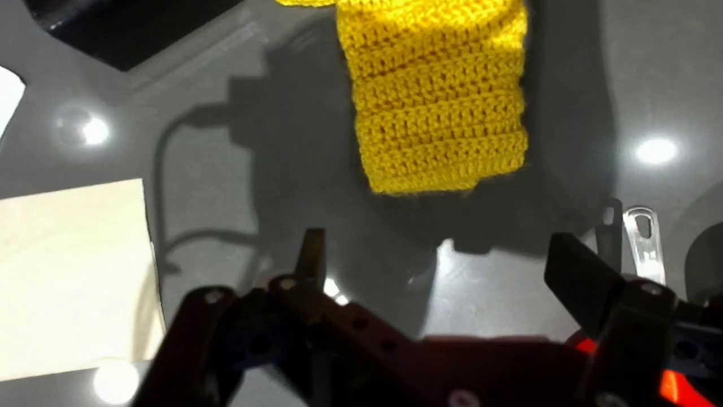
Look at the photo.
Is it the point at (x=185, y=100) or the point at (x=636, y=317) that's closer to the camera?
The point at (x=636, y=317).
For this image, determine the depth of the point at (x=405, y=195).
Approximately 0.30 metres.
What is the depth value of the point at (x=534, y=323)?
Approximately 0.30 metres.
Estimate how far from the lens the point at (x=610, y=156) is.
Approximately 0.29 metres.
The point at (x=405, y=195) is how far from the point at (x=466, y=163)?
Approximately 0.05 metres.
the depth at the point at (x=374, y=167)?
Approximately 0.27 metres.
